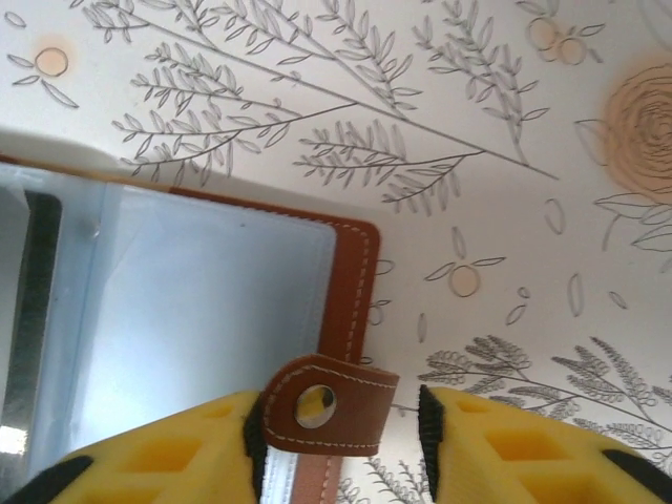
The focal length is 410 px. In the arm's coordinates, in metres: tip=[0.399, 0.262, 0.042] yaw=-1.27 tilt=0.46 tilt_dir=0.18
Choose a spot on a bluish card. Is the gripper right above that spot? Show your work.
Bluish card: pixel (210, 315)
Where the gripper would land: (344, 407)
Gap right in the image ≈ -0.034 m
Gap up in the image ≈ 0.020 m
Image right, in the arm's axes = (cos(yaw), sin(yaw)) = (cos(-1.27), sin(-1.27)) = (0.296, -0.955)
Image up, in the arm's axes = (-sin(yaw), cos(yaw)) = (0.955, 0.296)
Move = gap right * image right + gap up * image up = -0.034 * (0.296, -0.955) + 0.020 * (0.955, 0.296) = (0.009, 0.038) m
New position = tip + move = (0.399, 0.262) + (0.009, 0.038) = (0.408, 0.300) m
Length of the move = sqrt(0.009^2 + 0.038^2) = 0.039 m
Lined up (within 0.02 m)? 0.039 >= 0.02, so no
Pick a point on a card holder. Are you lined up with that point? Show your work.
Card holder: pixel (352, 273)
Where the gripper would land: (344, 407)
Gap right in the image ≈ 0.003 m
Gap up in the image ≈ 0.030 m
Image right, in the arm's axes = (cos(yaw), sin(yaw)) = (cos(-1.27), sin(-1.27)) = (0.296, -0.955)
Image up, in the arm's axes = (-sin(yaw), cos(yaw)) = (0.955, 0.296)
Move = gap right * image right + gap up * image up = 0.003 * (0.296, -0.955) + 0.030 * (0.955, 0.296) = (0.030, 0.006) m
New position = tip + move = (0.399, 0.262) + (0.030, 0.006) = (0.429, 0.268) m
Length of the move = sqrt(0.030^2 + 0.006^2) = 0.031 m
Lined up (within 0.02 m)? 0.031 >= 0.02, so no
